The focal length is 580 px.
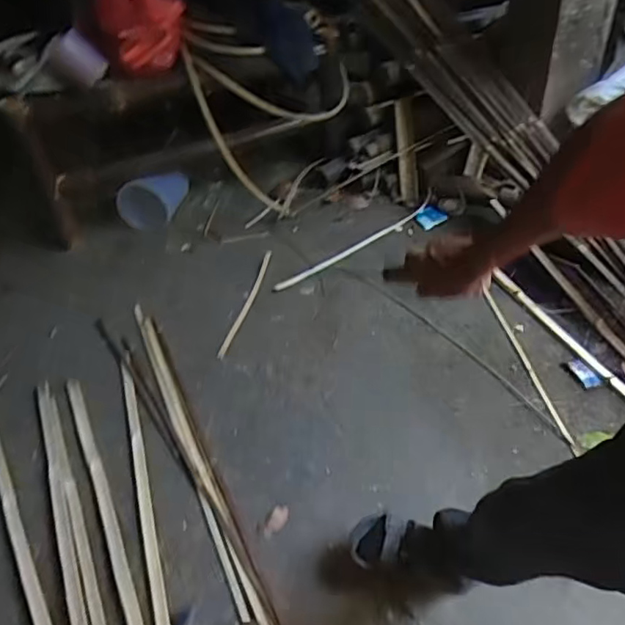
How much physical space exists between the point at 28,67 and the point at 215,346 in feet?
2.84

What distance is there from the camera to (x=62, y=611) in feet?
3.42

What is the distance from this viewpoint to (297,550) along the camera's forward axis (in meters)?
1.10

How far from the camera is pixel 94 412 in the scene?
137.1 cm

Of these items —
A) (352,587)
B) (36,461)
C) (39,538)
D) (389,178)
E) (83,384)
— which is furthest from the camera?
(389,178)

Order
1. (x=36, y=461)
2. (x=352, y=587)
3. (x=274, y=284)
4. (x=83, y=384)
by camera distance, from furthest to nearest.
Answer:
(x=274, y=284)
(x=83, y=384)
(x=36, y=461)
(x=352, y=587)

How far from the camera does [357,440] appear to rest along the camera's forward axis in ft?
4.08

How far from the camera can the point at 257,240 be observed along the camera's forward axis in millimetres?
1816

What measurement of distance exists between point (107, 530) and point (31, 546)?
0.14 meters

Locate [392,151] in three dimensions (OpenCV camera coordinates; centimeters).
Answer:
(24.8, -50.0, 178.9)

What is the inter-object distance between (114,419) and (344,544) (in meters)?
0.61

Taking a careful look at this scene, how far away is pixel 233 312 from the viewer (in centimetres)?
157.3

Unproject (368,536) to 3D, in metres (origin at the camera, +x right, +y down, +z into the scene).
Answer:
(0.098, 0.387, 0.998)

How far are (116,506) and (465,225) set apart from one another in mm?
1220

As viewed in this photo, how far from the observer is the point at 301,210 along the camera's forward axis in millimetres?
1804

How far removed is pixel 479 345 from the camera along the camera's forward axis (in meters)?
1.42

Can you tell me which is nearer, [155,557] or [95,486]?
[155,557]

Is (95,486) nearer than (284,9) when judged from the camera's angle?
Yes

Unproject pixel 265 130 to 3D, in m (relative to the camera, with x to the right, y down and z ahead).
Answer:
(-0.141, -0.555, 1.778)

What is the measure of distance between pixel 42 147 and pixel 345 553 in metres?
1.38

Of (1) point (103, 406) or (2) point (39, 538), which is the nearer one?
(2) point (39, 538)

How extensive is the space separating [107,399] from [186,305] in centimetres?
30.8

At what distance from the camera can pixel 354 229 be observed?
5.790ft
